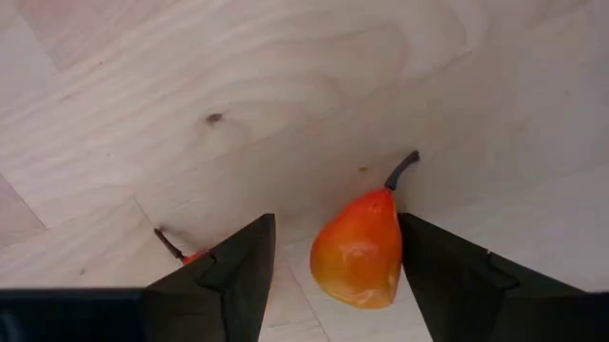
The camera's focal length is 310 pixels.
How far do I need to slide sideways to line up with the orange pear at (360,249)?
Answer:
Right 5 mm.
